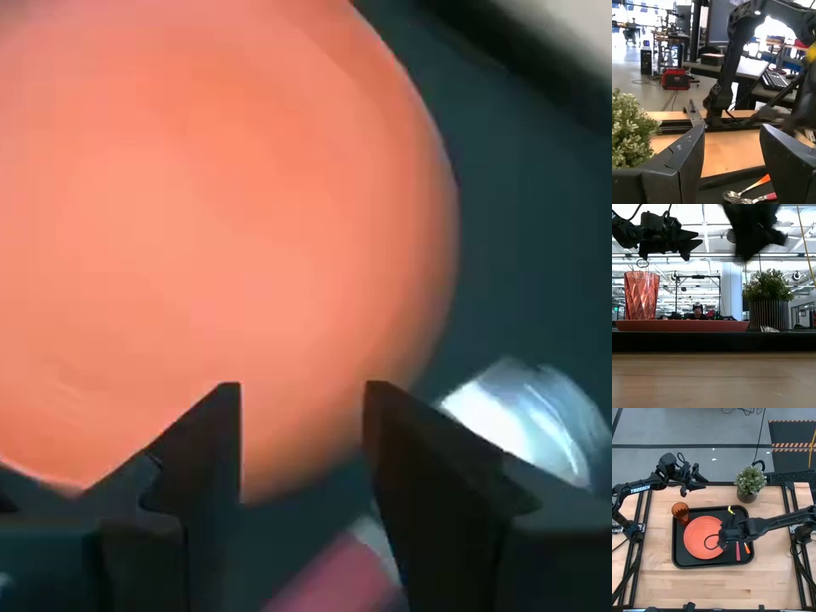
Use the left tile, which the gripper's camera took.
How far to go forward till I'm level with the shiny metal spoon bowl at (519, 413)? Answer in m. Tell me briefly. 0.117 metres from the fingertips.
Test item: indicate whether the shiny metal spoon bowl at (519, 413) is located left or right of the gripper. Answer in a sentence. I'd say right.
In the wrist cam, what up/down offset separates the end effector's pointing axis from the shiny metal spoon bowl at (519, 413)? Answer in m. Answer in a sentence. Go 0.074 metres down.
